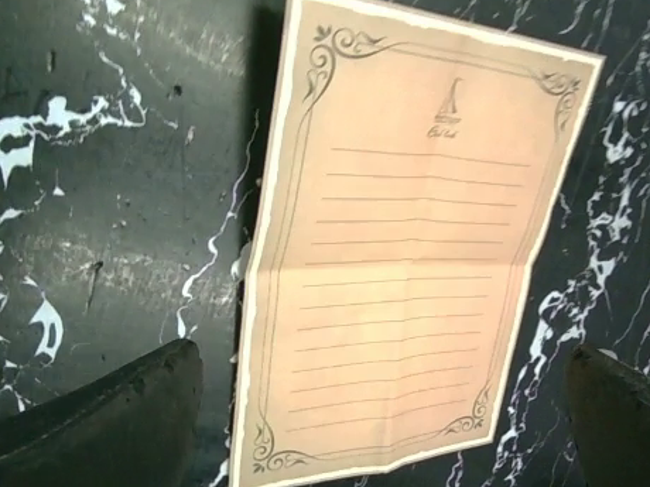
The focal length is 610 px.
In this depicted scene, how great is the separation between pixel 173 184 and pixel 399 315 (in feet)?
0.472

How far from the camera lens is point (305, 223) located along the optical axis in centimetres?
29.2

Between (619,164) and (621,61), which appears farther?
(619,164)

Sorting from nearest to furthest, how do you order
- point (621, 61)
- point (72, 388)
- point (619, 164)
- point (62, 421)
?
1. point (62, 421)
2. point (72, 388)
3. point (621, 61)
4. point (619, 164)

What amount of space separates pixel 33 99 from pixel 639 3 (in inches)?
13.30

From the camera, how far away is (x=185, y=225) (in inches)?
11.03

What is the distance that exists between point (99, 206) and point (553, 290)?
283 mm

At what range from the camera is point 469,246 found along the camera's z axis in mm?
348

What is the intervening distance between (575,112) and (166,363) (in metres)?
0.286

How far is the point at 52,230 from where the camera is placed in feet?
0.847

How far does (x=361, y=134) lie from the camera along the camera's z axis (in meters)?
0.284

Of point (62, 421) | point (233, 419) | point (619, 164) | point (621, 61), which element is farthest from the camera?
point (619, 164)

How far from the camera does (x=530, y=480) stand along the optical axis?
44.3 centimetres

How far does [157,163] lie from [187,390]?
0.150 m

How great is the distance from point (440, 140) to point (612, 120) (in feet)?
0.485

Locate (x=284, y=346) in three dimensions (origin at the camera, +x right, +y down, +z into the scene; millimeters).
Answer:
(-20, 53, 315)

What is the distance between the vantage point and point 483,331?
1.229ft

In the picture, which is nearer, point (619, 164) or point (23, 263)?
point (23, 263)

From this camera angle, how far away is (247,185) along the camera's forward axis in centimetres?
28.7

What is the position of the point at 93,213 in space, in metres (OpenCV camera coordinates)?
(-0.094, -0.012, 0.263)

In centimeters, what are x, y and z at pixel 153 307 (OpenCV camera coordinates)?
(-7.6, 2.9, 28.4)

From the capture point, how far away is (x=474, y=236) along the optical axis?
346 millimetres
